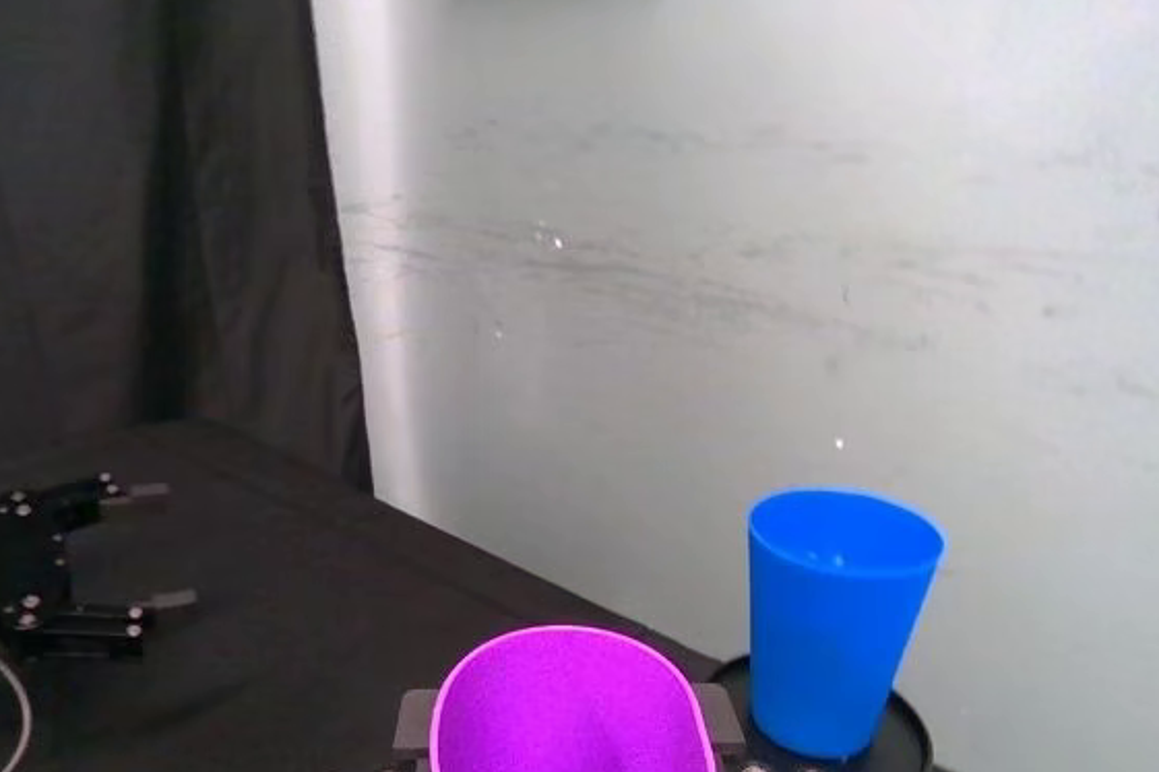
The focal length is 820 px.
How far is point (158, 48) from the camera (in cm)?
77.6
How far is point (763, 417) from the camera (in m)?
0.750
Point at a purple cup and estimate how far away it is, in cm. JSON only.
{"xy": [569, 750], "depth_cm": 17.0}
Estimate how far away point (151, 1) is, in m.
0.760
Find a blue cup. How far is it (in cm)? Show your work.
Location: (817, 647)
Endpoints: (847, 492), (847, 756)
Size in the image = 756 − 492 = 264 px
Real size ≈ 9.4 cm
Depth = focal length × real size / size in the image = 820 × 9.4 / 264 = 29.2 cm
